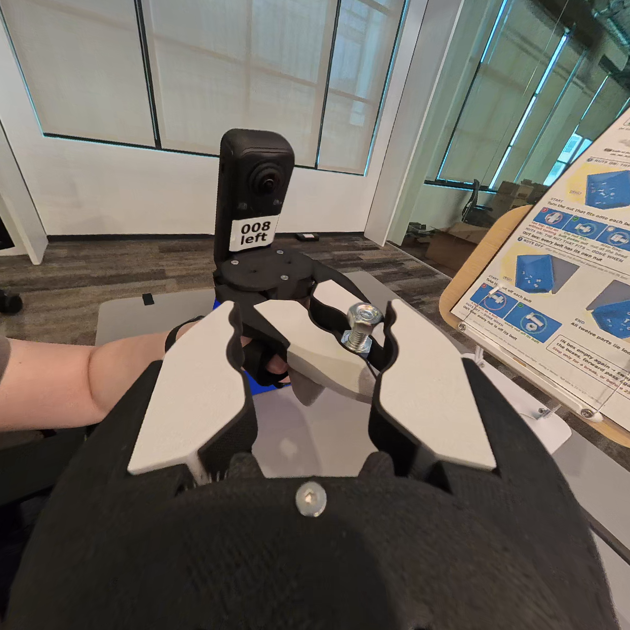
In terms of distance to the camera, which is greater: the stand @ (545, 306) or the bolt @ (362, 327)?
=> My answer is the stand.
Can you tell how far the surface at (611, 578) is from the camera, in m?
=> Its depth is about 0.324 metres.
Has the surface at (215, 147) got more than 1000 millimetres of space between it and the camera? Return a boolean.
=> true
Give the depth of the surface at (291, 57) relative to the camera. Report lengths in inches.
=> 90.7 inches.
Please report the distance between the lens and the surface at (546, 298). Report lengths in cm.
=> I'd estimate 40.6 centimetres.
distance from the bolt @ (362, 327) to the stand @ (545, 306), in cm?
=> About 43.0 centimetres apart.
